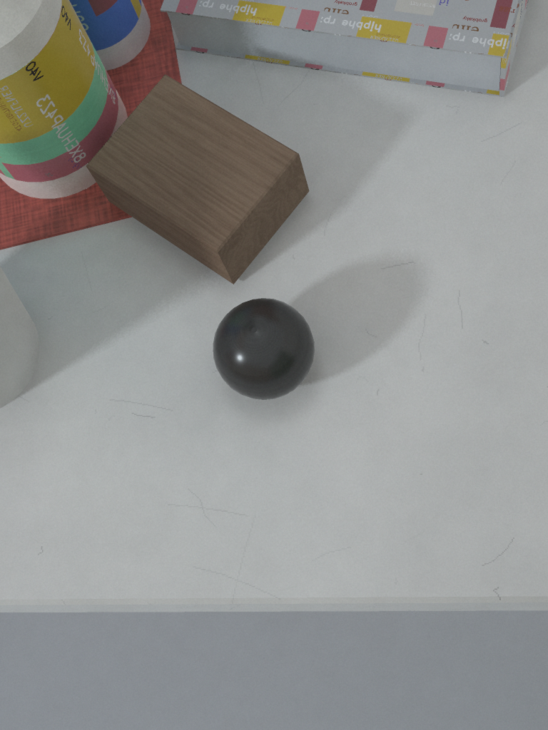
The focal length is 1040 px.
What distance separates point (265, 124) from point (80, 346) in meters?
0.129

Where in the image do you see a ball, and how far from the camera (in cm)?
[263,348], 38.8 cm

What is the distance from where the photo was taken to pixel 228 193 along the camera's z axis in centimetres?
41.8

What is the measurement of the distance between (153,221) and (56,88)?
0.066m

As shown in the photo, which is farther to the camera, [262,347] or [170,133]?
[170,133]

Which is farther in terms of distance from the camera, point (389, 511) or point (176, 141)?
point (176, 141)

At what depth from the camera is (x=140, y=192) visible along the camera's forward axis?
42.5cm

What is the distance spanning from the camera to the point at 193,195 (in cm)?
42.1

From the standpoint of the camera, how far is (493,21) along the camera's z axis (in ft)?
1.416

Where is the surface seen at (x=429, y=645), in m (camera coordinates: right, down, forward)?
(0.155, 0.280, 1.039)

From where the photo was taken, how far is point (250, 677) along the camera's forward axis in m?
1.058

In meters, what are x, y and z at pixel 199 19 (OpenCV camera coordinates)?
(-0.033, -0.154, 0.465)

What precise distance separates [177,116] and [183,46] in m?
0.070

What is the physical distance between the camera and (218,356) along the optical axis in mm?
398

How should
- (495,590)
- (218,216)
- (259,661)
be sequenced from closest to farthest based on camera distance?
(495,590), (218,216), (259,661)

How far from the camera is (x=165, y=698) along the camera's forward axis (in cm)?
106.5

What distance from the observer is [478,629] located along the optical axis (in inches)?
40.82

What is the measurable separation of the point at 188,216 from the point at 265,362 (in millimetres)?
72
